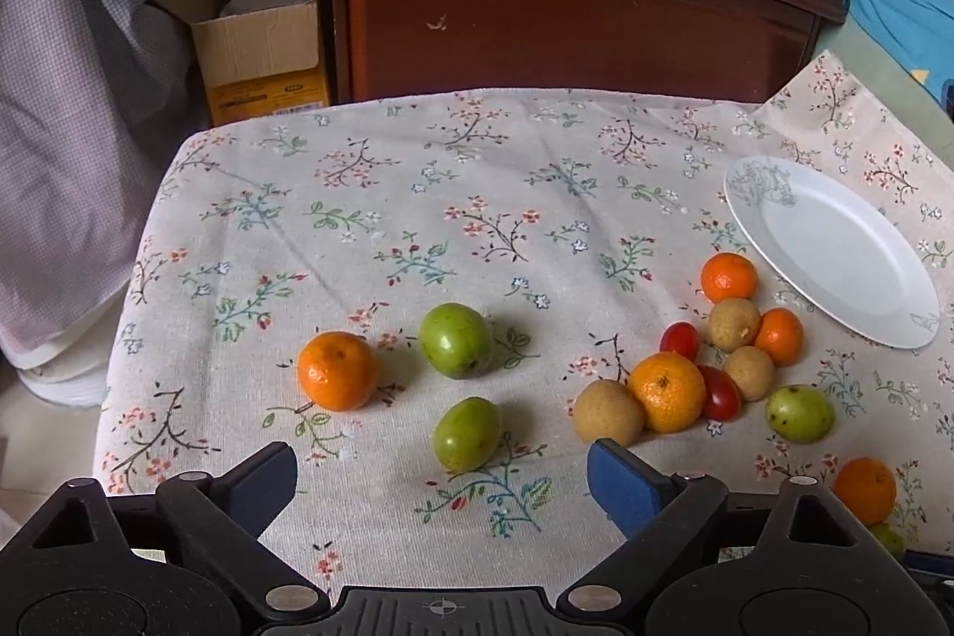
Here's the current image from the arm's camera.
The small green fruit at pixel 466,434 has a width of 29 mm.
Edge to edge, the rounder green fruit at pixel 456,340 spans 29 mm.
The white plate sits 300 mm from the camera.
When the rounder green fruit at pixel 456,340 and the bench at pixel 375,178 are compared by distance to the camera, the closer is the rounder green fruit.
